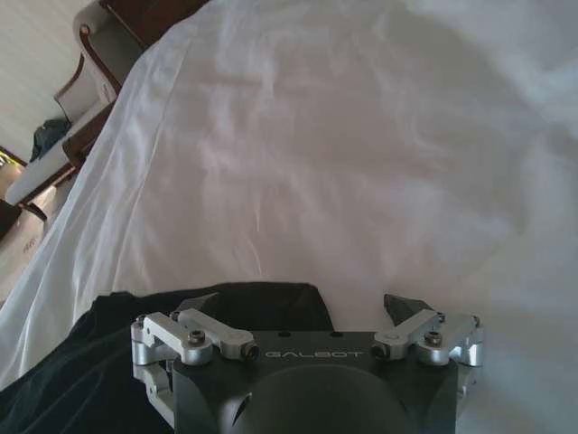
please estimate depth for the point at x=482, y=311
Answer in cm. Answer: 17.0 cm
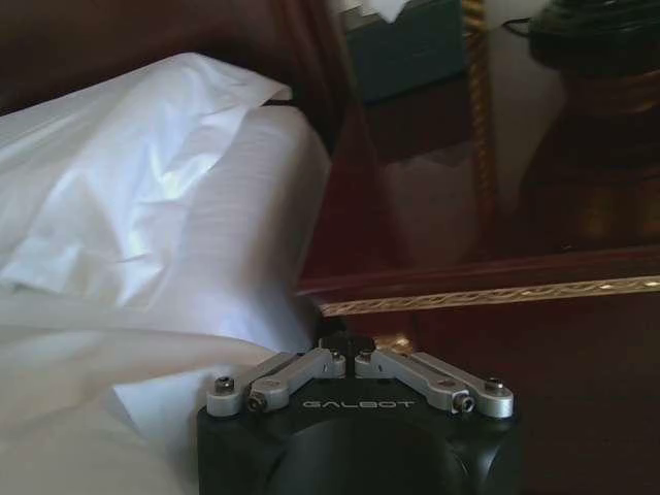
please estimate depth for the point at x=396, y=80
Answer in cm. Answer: 61.0 cm
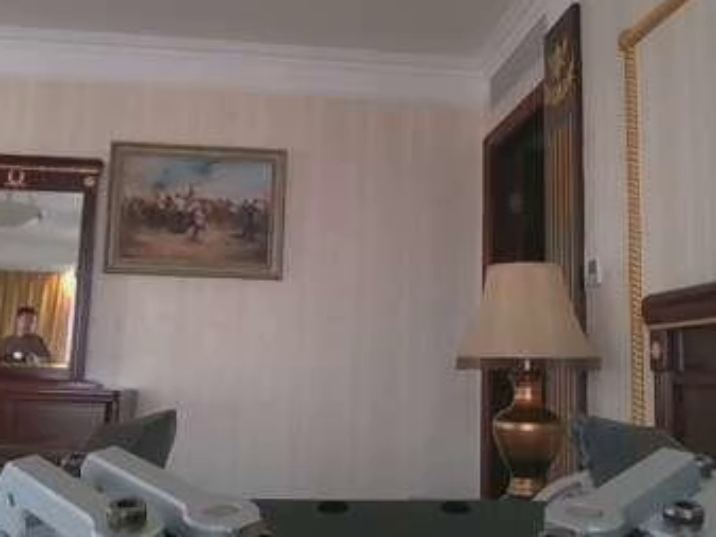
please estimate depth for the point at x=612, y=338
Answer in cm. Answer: 248.2 cm
